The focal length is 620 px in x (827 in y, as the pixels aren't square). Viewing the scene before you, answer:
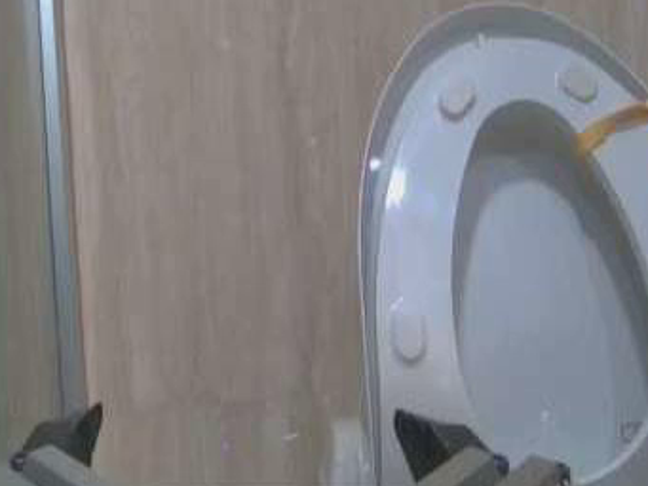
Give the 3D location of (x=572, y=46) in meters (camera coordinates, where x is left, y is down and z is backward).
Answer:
(-0.273, -0.167, -0.744)

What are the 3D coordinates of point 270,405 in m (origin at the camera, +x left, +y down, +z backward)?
(0.084, 0.177, -0.895)

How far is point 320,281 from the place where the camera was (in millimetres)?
921

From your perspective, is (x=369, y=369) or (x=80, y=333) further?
(x=80, y=333)

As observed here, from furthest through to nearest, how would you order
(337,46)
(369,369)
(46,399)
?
(337,46) > (46,399) > (369,369)

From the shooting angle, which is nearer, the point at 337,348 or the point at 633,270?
the point at 633,270

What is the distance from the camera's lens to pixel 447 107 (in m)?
0.69

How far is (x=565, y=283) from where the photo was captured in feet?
2.40

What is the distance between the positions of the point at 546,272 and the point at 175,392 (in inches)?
19.72

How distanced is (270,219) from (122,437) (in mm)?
322

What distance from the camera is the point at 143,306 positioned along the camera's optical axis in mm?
875

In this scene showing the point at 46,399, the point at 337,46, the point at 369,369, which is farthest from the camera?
the point at 337,46

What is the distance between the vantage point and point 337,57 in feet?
3.11

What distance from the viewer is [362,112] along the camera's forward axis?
0.95 meters

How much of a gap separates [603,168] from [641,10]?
437mm

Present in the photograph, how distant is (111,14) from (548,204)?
640 mm

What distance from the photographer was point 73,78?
0.89 meters

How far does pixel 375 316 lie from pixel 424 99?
194 mm

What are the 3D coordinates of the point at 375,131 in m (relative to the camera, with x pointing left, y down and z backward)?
(-0.050, -0.092, -0.699)

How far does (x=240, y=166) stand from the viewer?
2.997ft

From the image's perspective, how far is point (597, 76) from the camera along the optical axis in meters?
0.71

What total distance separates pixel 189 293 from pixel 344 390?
25.2cm

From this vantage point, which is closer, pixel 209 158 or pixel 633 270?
pixel 633 270
